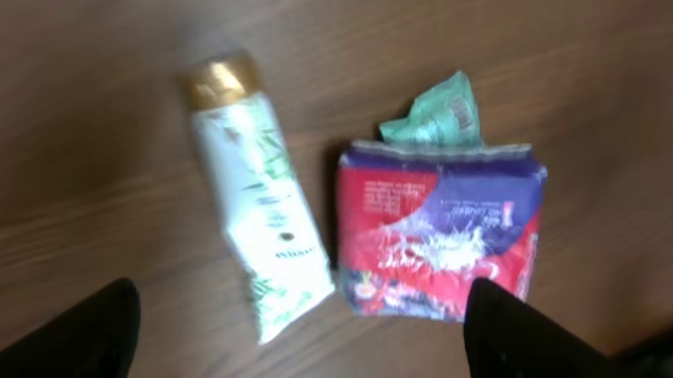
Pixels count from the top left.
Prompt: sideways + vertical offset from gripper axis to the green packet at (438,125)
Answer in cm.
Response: 11.0 centimeters to the right; 3.9 centimeters down

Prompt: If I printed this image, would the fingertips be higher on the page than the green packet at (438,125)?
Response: no

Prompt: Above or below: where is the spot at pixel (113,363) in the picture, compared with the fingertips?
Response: below

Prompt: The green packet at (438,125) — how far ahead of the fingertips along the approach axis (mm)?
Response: 215 millimeters

